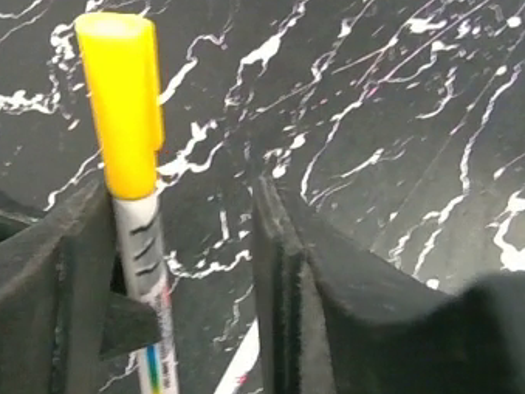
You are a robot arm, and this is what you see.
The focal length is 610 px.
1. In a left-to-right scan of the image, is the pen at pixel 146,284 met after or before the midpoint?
before
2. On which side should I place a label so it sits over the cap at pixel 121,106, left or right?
left
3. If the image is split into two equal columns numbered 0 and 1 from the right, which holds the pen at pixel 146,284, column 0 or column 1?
column 1
